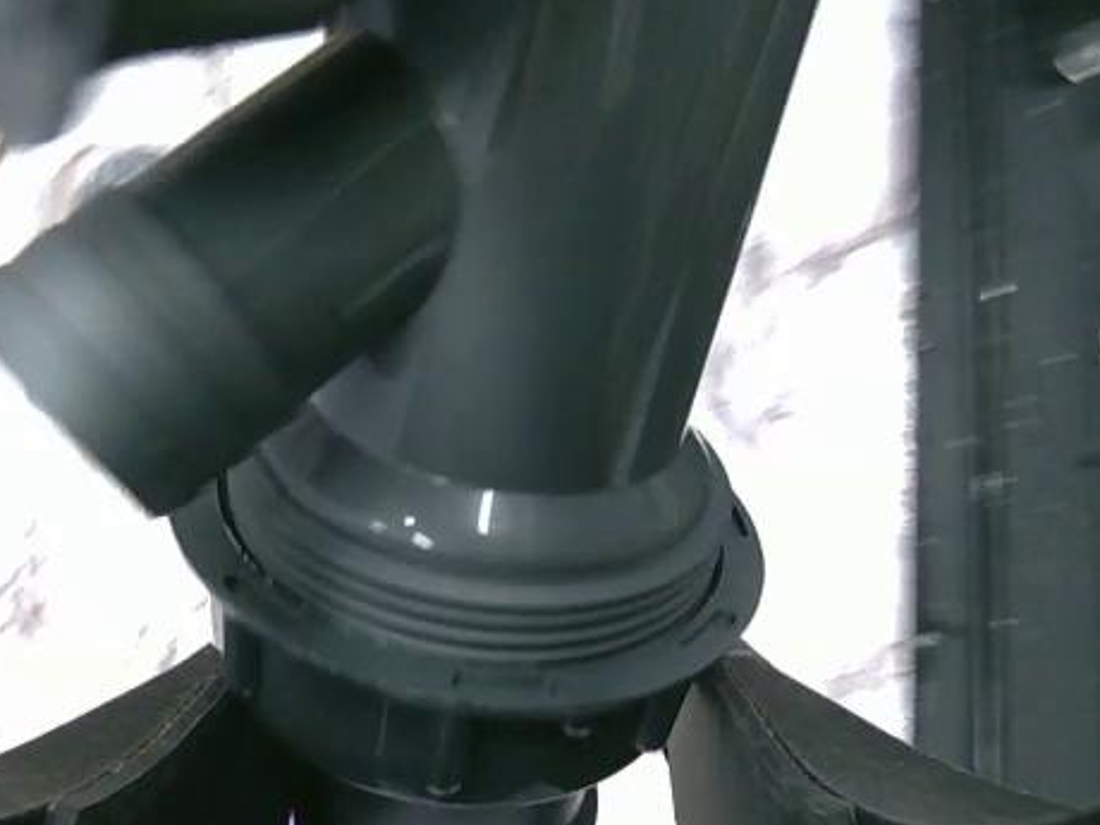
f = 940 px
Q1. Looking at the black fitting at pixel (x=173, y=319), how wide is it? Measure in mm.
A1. ~21 millimetres

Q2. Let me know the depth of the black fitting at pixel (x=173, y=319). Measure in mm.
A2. ~68 millimetres

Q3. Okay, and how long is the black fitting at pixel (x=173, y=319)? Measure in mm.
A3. ~36 millimetres

